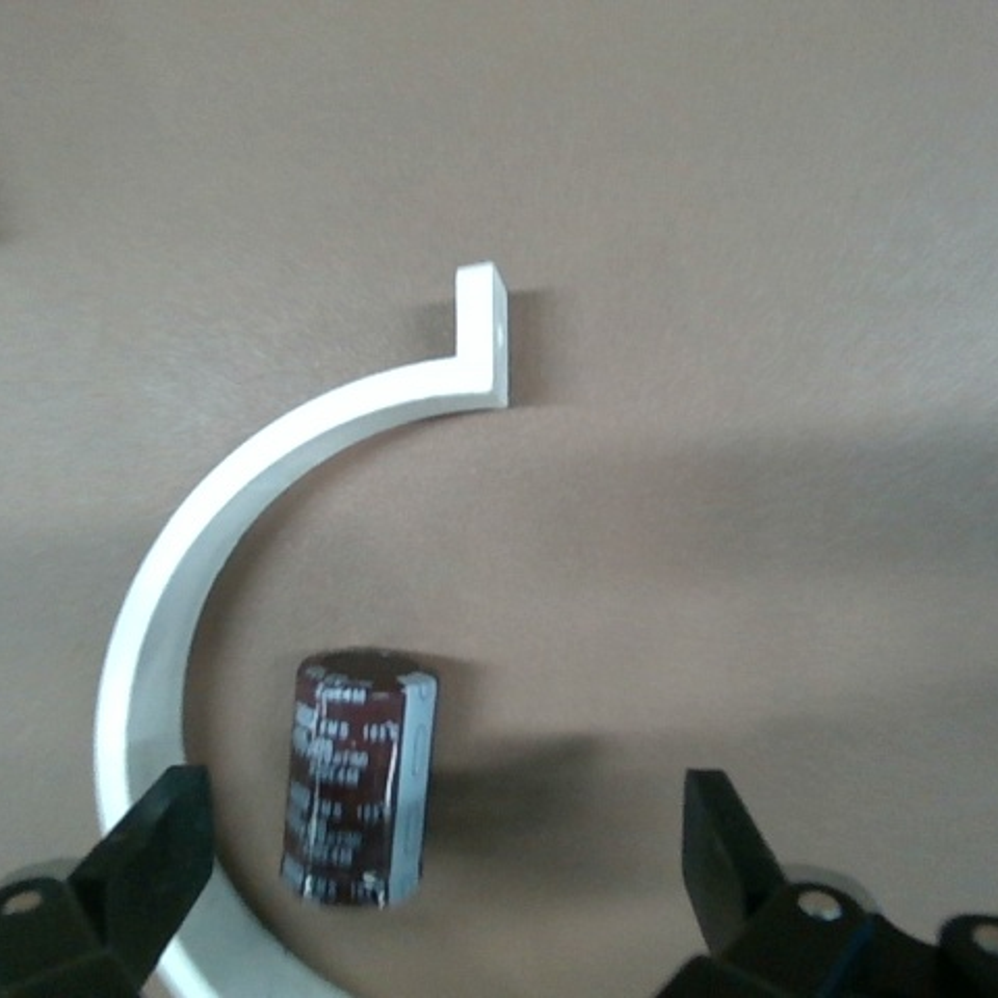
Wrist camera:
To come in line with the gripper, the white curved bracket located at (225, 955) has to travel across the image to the right.
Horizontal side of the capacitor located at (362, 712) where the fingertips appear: right
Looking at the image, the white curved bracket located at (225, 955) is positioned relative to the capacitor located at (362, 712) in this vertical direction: down.
